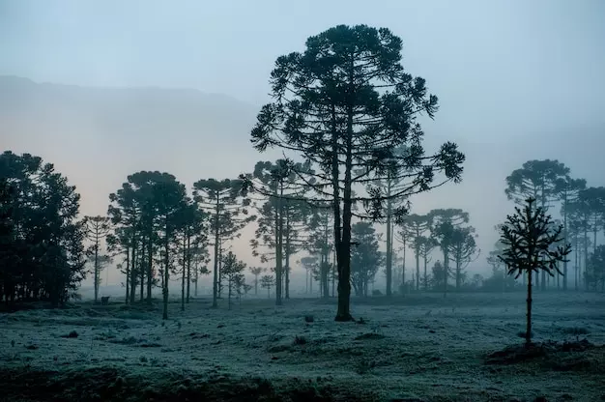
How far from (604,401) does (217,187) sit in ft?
154

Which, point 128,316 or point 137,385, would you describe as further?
point 128,316

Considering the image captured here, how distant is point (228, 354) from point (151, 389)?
18.6 feet

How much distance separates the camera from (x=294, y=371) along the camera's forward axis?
12242 mm

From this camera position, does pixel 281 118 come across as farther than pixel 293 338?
Yes

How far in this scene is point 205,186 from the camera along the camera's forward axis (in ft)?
172

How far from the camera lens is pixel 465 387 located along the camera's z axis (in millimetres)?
9672

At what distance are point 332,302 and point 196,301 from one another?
19202 millimetres

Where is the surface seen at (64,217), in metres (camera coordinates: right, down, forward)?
(-24.03, 1.71, 45.16)

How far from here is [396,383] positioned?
10289 millimetres

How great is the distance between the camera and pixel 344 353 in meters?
14.3

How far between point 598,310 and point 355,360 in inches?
1269

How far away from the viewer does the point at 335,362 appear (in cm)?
1338

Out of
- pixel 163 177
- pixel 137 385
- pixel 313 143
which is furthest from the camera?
pixel 163 177

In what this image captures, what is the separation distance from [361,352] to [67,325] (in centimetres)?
2189

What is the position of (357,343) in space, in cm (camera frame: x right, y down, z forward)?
(187, 487, 1529)

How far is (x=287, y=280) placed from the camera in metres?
59.5

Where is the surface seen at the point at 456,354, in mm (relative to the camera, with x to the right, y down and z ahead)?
(4534, 4505, 13164)

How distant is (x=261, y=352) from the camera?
1623 cm

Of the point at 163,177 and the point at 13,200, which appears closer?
the point at 13,200

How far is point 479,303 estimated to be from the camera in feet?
162

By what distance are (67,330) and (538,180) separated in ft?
204

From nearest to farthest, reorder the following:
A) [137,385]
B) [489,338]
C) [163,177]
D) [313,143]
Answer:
1. [137,385]
2. [489,338]
3. [313,143]
4. [163,177]
